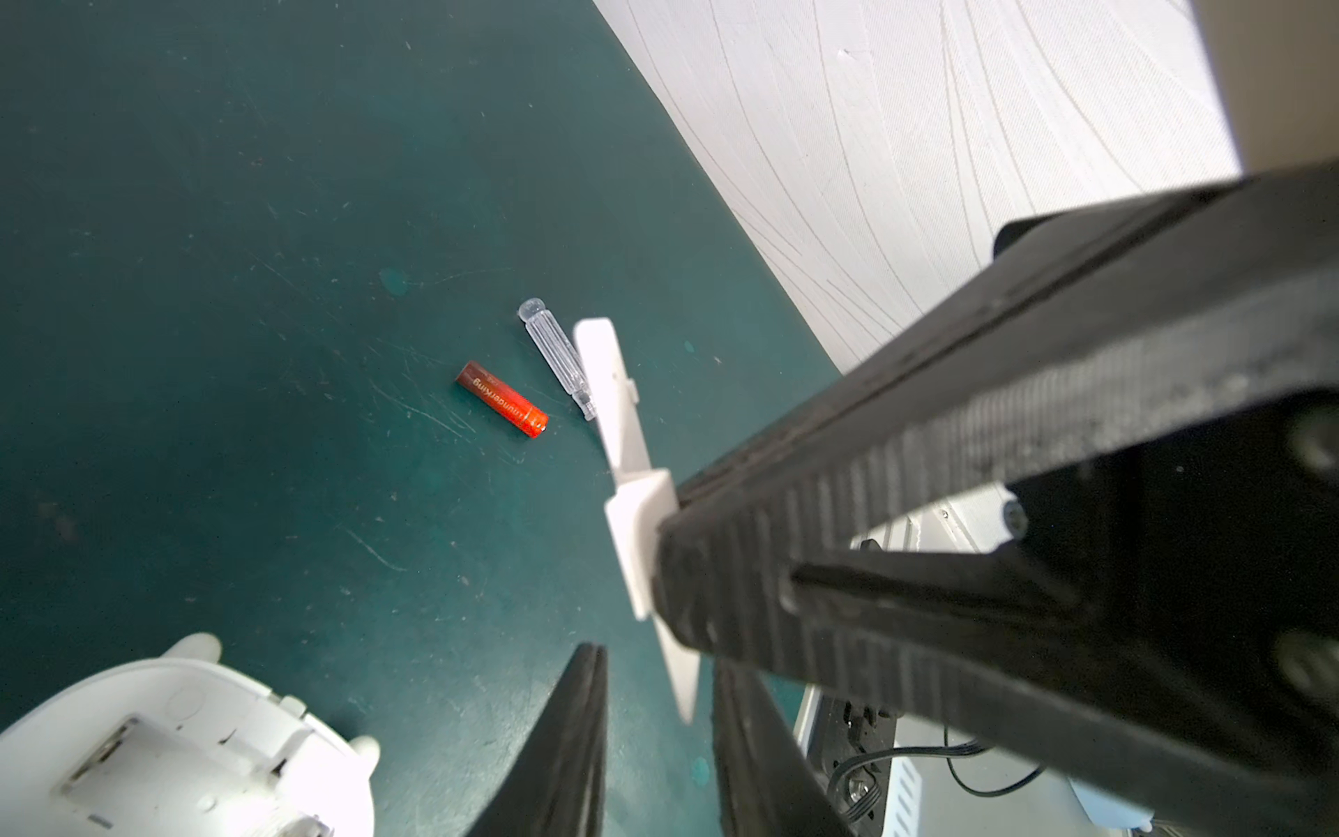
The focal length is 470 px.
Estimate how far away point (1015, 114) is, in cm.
39.9
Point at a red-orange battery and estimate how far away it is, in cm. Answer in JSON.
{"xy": [476, 379], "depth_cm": 23.4}
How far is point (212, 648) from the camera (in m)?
0.146
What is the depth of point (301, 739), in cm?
13.0
